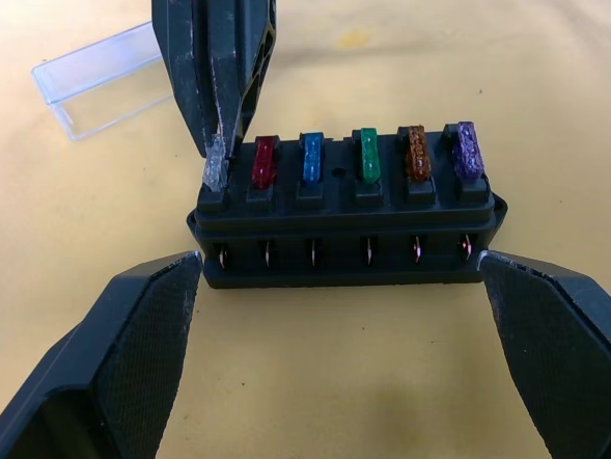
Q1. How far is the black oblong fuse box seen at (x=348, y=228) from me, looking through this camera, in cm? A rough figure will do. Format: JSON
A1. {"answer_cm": 13}

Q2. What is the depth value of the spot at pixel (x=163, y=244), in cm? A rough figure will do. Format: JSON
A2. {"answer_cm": 16}

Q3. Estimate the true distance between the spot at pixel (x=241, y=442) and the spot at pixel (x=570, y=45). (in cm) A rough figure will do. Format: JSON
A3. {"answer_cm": 24}

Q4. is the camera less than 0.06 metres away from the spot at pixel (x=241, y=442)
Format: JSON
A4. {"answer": false}

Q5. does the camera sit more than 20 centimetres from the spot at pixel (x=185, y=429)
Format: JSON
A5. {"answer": false}

